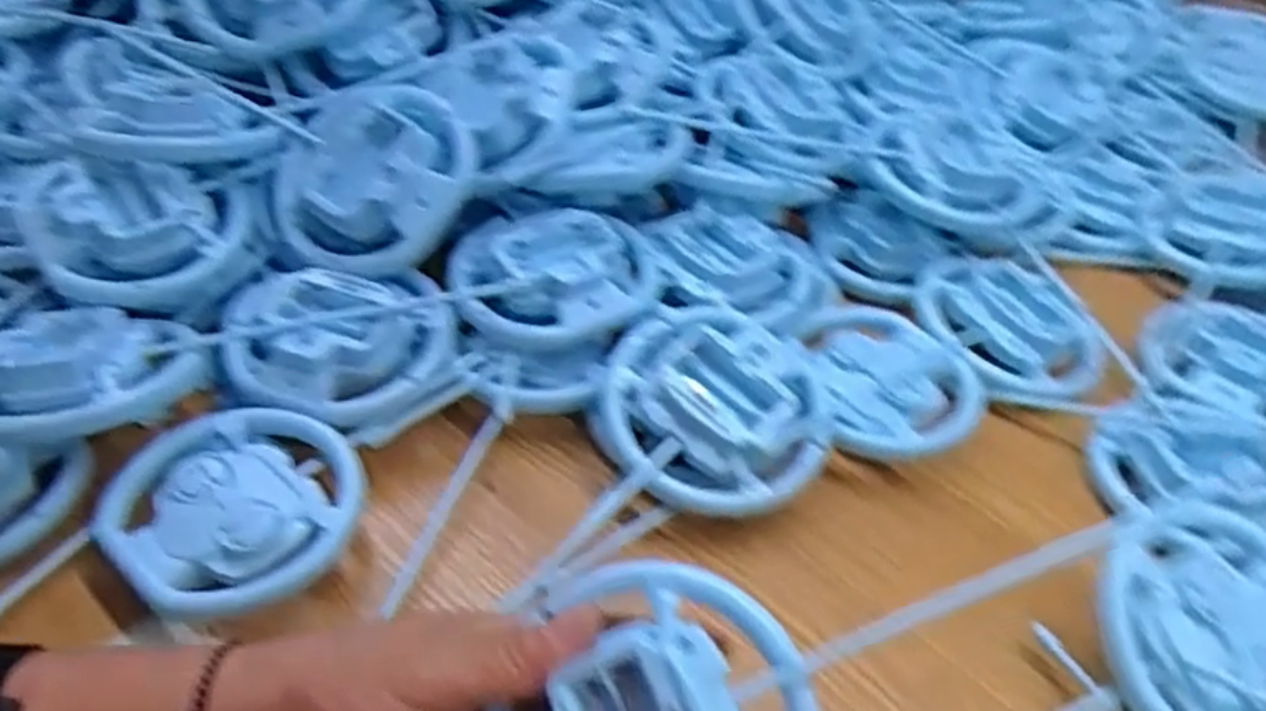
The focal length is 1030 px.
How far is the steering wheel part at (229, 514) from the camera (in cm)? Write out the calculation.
Edges: (95, 512), (362, 512)
True size: about 11.3 cm
Size in pixels = 362 - 95 = 267 px
Distance from the camera = focal length * true size / size in pixels = 1030 * 11.3 / 267 = 43.6 cm
